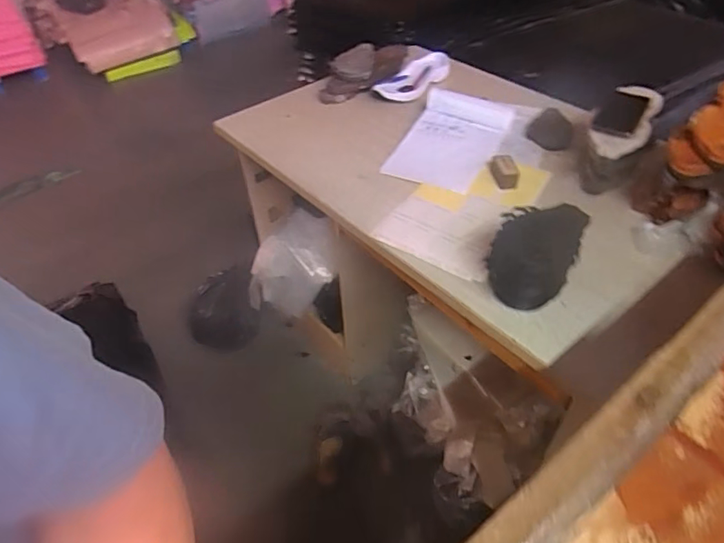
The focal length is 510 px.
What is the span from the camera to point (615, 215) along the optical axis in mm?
924

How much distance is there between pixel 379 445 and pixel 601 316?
0.76 m

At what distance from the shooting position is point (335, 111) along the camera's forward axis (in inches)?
48.37

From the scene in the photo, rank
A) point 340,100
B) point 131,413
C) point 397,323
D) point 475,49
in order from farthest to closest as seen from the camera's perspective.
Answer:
1. point 475,49
2. point 397,323
3. point 340,100
4. point 131,413

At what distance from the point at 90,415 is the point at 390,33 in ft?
5.08

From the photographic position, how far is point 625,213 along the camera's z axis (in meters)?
0.92

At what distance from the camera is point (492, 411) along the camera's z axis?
115.3 centimetres

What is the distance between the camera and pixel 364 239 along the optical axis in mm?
911

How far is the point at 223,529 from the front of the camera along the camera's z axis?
130.8 cm

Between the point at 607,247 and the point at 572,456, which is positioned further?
the point at 607,247

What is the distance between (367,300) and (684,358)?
1013 millimetres

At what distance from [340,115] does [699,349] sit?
94.6cm

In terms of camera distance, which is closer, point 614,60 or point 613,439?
point 613,439

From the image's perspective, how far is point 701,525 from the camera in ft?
1.24

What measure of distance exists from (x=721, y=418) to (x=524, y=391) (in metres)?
0.72

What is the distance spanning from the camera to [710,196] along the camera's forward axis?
2.716ft

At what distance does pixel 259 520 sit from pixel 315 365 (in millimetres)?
442

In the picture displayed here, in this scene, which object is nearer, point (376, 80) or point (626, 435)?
point (626, 435)

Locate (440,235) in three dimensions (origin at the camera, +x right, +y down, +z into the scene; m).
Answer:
(0.138, -0.063, 0.891)

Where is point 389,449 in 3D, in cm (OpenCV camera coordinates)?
(7.1, 46.3, 131.3)

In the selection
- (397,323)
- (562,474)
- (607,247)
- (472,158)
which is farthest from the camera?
(397,323)

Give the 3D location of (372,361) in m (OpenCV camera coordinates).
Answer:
(0.029, 0.262, 1.470)

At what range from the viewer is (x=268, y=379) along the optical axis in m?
1.54
